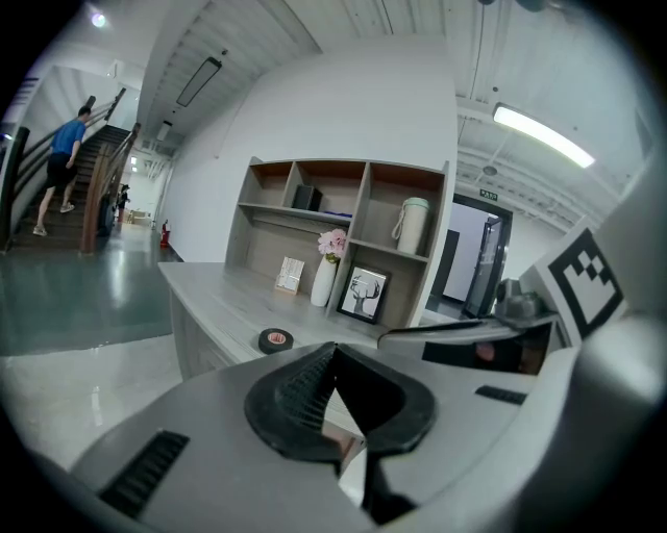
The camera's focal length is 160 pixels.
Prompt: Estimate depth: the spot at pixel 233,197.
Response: About 102.4 centimeters

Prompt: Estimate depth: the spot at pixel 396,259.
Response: About 55.7 centimeters

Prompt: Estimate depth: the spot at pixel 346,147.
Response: About 63.6 centimeters

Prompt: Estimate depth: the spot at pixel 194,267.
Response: About 57.5 centimeters

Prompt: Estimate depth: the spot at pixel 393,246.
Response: About 55.8 centimeters

